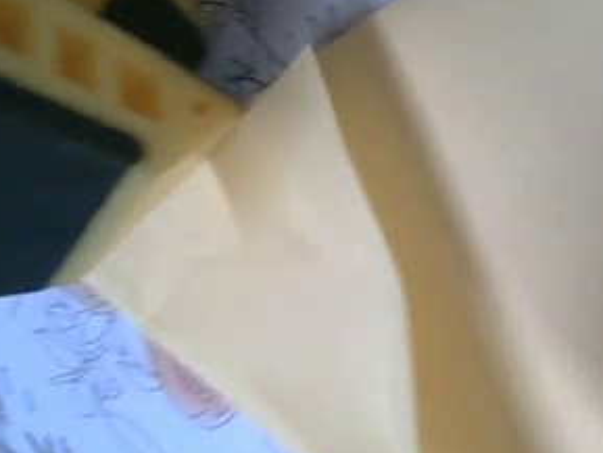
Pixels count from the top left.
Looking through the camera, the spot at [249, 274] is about 6 inches away.
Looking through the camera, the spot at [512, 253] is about 5 inches away.
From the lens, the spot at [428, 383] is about 5 inches away.
